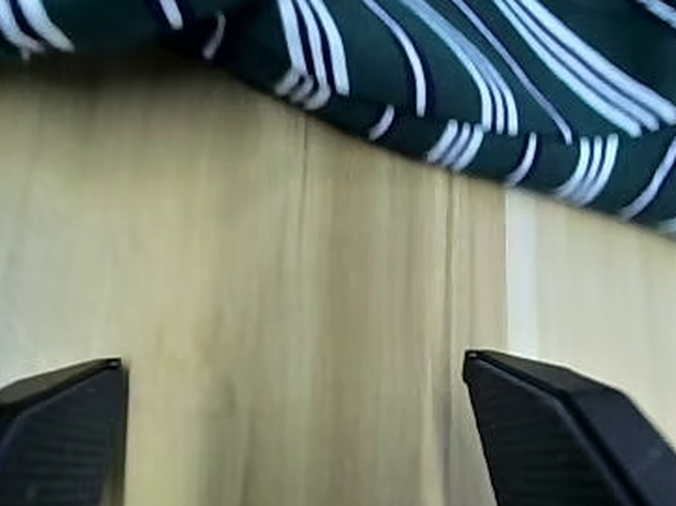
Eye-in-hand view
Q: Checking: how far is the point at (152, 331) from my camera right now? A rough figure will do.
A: 11 centimeters
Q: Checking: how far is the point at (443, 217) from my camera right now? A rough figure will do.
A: 14 centimeters
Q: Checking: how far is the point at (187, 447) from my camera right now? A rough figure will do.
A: 10 centimeters
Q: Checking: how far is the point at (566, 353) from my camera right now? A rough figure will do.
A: 14 centimeters
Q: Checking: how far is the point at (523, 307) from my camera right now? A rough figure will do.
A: 14 centimeters
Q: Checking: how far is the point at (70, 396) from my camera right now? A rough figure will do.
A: 8 centimeters
